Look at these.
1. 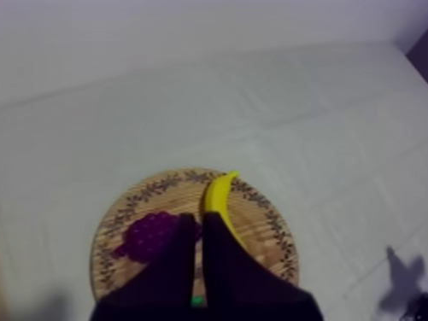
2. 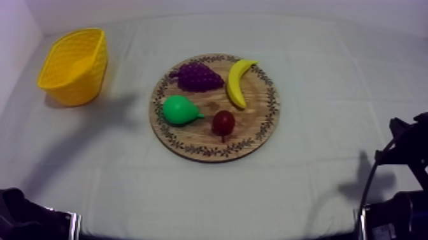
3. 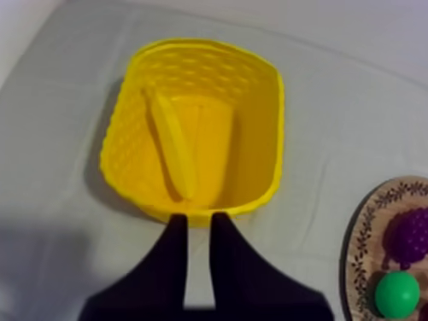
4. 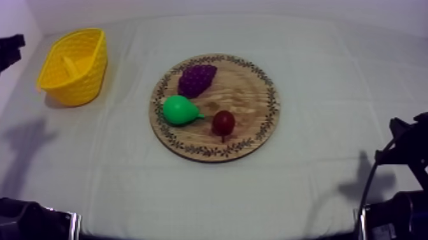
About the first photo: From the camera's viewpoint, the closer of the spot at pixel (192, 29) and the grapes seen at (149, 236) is the grapes seen at (149, 236).
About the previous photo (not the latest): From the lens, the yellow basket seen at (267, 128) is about 41 cm away.
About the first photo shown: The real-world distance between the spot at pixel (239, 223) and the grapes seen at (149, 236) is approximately 17 cm.
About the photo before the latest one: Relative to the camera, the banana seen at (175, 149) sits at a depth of 46 cm.
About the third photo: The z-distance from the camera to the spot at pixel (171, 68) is 46 cm.
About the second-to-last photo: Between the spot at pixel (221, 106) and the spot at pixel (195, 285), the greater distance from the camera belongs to the spot at pixel (221, 106).
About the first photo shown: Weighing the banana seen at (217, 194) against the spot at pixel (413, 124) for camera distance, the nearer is the banana seen at (217, 194).
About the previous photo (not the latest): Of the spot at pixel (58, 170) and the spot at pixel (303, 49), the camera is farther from the spot at pixel (303, 49).
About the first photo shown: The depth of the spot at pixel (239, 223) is 55 cm.
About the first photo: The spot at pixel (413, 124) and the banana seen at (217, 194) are 69 cm apart.
